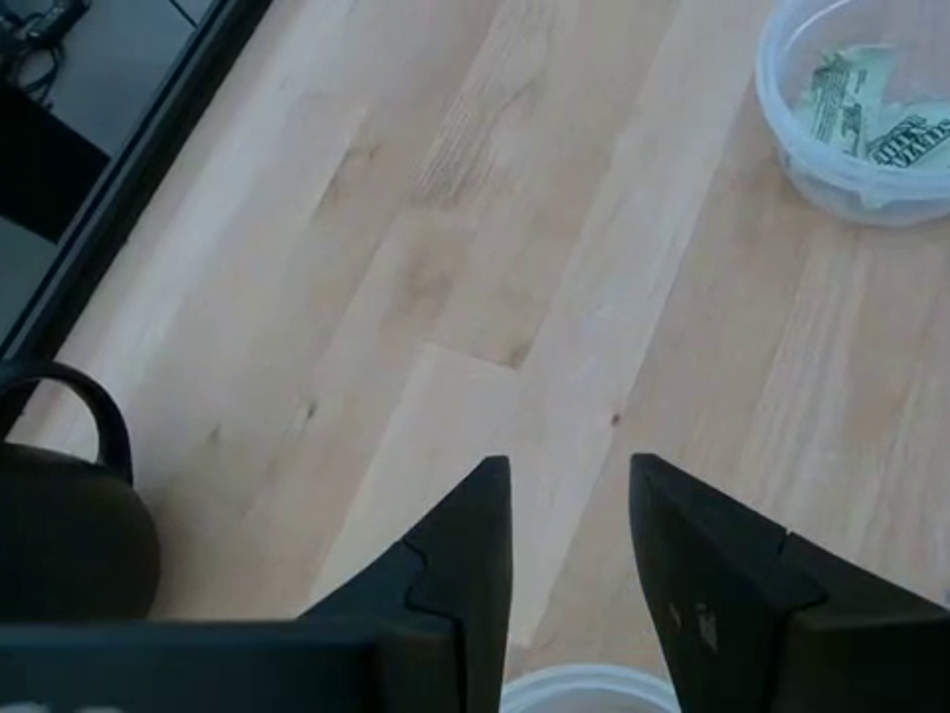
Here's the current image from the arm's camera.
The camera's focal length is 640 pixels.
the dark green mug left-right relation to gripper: Left.
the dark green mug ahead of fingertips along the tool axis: 8.7 cm.
